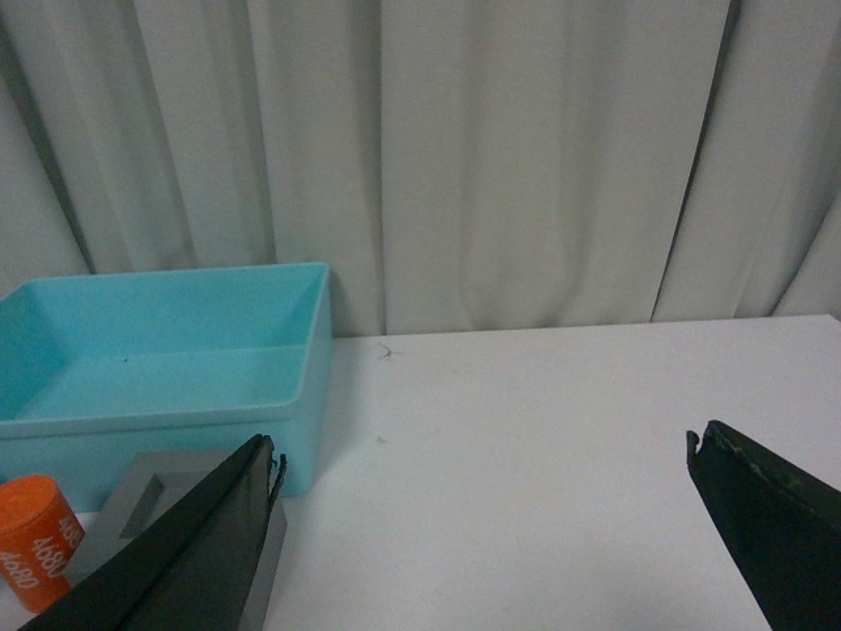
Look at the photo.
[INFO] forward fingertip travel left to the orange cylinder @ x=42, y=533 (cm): 13.0
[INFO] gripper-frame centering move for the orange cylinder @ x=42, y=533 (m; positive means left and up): 0.236, -0.196
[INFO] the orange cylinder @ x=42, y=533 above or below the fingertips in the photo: below
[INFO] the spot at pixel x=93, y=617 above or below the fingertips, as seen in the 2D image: below
